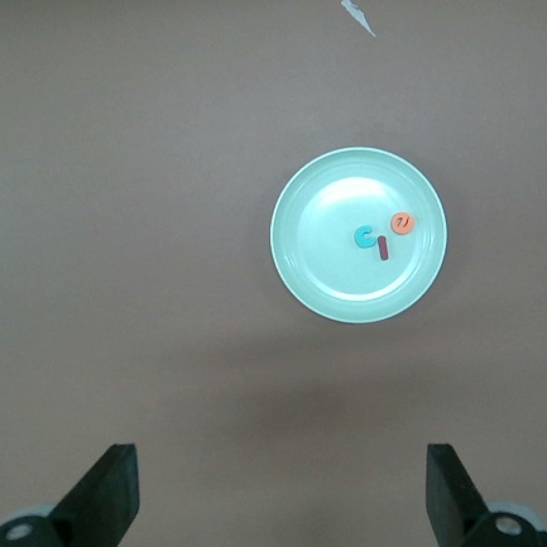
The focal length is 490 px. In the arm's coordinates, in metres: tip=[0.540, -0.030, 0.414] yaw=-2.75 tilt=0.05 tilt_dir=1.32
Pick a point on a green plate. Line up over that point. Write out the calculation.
Green plate: pixel (322, 265)
Spot straight below the gripper: (317, 276)
Offset right in the picture ≈ 0.006 m
Offset up in the picture ≈ 0.013 m
Picture right, in the arm's axes = (cos(yaw), sin(yaw)) = (cos(-2.75), sin(-2.75)) = (-0.924, -0.382)
Picture up, in the arm's axes = (-sin(yaw), cos(yaw)) = (0.382, -0.924)
Move = offset right * picture right + offset up * picture up = 0.006 * (-0.924, -0.382) + 0.013 * (0.382, -0.924) = (-0.001, -0.014) m
New position = tip + move = (0.540, -0.030) + (-0.001, -0.014) = (0.539, -0.044) m
Distance to move = sqrt((-0.001)^2 + (-0.014)^2) = 0.014 m
Lined up before moving (within 0.02 m)? 0.014 < 0.02, so yes
